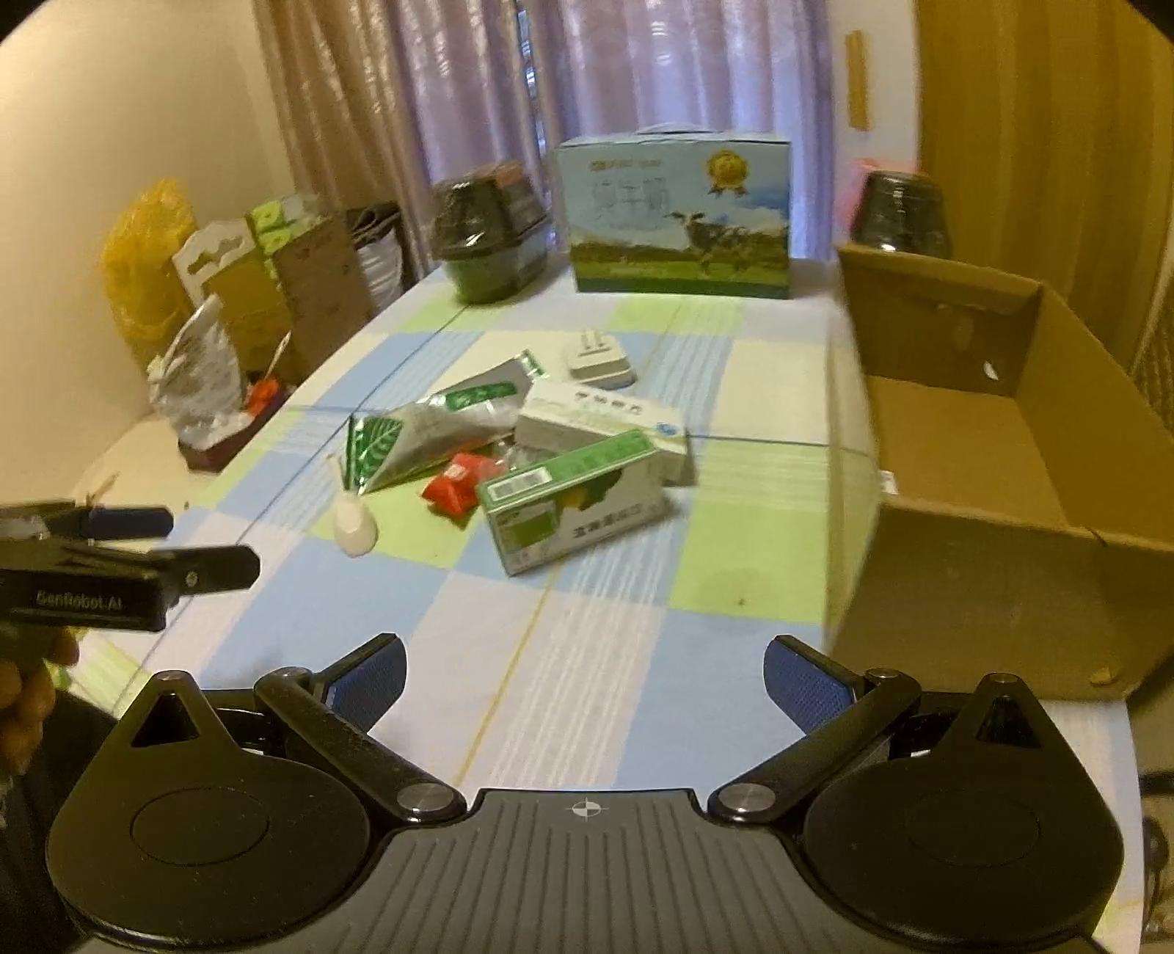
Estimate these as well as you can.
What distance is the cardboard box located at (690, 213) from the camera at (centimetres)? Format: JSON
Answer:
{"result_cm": 55.8}
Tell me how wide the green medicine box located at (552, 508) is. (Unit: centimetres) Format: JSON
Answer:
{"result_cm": 6.2}
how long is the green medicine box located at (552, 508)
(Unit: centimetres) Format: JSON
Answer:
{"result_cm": 11.3}
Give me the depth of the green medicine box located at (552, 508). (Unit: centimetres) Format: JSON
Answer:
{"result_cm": 33.0}
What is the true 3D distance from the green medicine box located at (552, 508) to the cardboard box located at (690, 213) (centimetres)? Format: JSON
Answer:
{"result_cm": 43.1}
